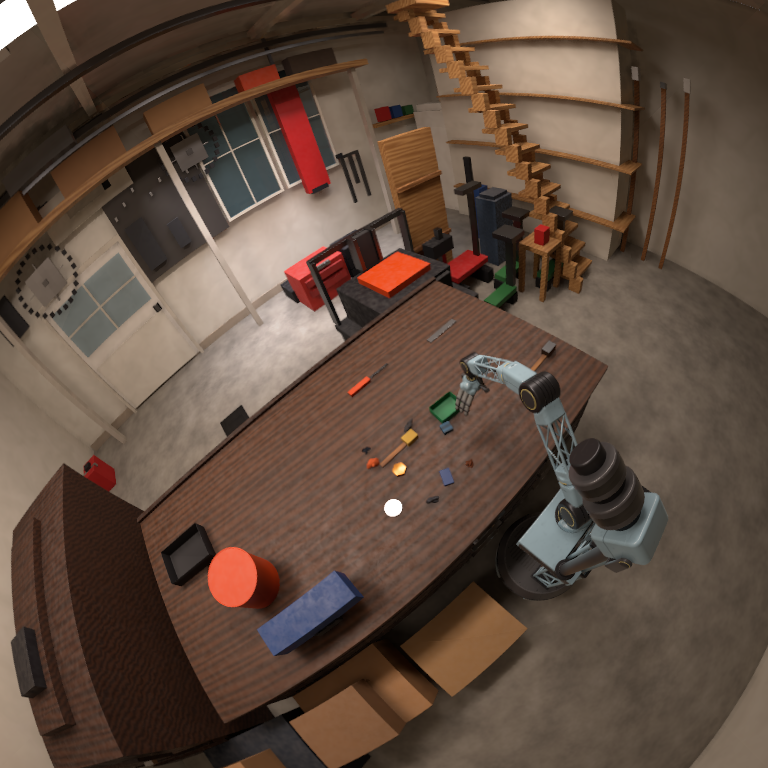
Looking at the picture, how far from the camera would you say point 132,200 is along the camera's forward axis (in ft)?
9.128

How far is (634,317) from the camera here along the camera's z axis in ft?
9.830

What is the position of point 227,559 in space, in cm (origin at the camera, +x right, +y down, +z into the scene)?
(-80.5, 90.3, 139.7)

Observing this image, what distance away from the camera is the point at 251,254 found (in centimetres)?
441.9

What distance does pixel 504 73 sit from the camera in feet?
8.911

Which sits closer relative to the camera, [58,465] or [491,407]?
[491,407]

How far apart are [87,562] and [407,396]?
2481mm

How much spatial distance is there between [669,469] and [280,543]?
2996mm

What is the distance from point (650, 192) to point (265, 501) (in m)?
5.797

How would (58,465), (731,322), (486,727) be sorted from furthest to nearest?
(58,465) > (731,322) > (486,727)

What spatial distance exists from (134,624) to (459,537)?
2144mm

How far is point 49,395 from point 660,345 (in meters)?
7.952

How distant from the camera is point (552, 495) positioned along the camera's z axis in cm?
220.0

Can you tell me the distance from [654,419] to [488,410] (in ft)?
6.169

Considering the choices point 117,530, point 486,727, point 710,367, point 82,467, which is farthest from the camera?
point 82,467

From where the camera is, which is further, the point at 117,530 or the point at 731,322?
the point at 731,322

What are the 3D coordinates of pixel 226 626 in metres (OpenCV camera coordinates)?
(-0.892, 1.373, 1.361)

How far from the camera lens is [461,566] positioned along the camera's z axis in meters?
2.003

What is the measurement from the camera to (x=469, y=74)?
8.143ft

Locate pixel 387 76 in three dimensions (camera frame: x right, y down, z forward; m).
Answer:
(0.060, -5.238, 3.882)

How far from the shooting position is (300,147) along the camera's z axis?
3.740 m

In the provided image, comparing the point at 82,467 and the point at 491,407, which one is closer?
the point at 491,407

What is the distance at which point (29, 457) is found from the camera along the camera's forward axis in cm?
231.1
